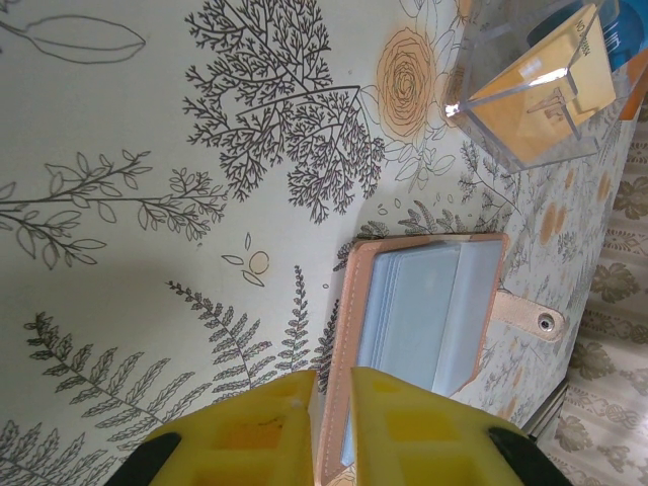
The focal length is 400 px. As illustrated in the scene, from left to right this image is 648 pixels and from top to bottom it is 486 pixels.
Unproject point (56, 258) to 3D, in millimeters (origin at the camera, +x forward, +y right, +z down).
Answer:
(80, -56, 3)

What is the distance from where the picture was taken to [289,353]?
0.456ft

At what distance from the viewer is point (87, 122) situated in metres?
0.08

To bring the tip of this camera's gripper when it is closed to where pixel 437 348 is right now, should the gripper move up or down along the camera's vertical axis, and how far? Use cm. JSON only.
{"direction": "down", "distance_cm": 2.0}

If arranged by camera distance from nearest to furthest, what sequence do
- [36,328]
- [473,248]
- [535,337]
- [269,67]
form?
1. [36,328]
2. [269,67]
3. [473,248]
4. [535,337]

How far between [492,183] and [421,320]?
10.6 centimetres

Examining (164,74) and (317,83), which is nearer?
(164,74)

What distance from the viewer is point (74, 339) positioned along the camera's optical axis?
0.09 m

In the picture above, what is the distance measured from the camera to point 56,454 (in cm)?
8.9

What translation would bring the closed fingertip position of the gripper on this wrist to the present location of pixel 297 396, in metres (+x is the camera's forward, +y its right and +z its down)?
(-0.017, -0.008, -0.005)

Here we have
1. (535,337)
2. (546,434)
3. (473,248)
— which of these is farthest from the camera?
(546,434)

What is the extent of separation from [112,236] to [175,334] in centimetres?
3.2

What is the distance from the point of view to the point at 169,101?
89mm

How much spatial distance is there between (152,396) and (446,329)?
151 millimetres

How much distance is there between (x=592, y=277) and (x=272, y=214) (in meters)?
0.66

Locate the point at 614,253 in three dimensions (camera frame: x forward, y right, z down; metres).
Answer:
(0.638, 0.468, 0.016)

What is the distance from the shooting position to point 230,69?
0.322 ft

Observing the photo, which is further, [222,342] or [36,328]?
[222,342]

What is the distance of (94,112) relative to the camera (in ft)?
0.26

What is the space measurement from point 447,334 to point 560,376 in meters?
0.53

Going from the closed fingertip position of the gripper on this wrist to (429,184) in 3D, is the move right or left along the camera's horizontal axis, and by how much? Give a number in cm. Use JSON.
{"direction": "right", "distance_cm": 4.5}

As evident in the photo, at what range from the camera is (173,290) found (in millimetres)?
101

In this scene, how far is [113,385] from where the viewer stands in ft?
0.31

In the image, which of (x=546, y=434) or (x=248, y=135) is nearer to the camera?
(x=248, y=135)

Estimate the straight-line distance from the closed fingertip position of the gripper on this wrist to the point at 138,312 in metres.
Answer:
0.05

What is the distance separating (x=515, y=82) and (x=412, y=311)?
0.355 ft

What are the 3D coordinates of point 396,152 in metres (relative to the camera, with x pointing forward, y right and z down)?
(0.157, 0.027, -0.036)
